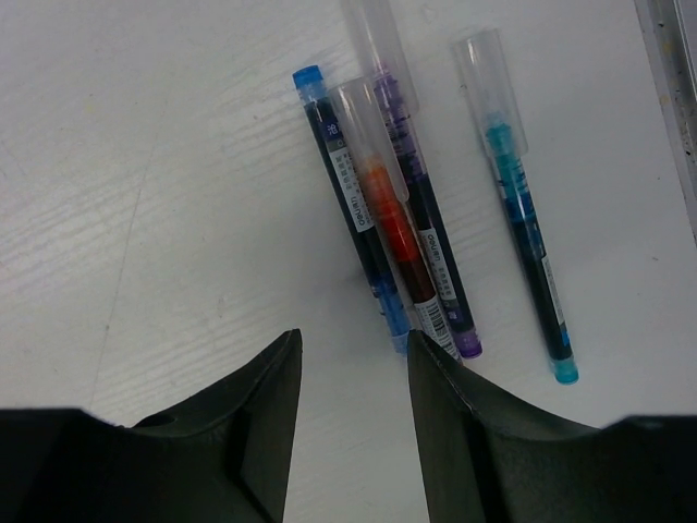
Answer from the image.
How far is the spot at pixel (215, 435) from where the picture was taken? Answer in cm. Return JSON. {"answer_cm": 6.1}
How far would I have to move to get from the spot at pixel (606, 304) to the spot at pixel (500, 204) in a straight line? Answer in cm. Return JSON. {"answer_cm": 6.5}
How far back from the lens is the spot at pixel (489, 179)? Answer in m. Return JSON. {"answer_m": 0.160}
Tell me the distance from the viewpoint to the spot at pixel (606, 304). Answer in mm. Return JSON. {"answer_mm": 178}
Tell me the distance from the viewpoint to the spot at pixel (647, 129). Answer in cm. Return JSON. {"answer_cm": 15.7}
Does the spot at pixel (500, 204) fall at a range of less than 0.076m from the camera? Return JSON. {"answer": false}
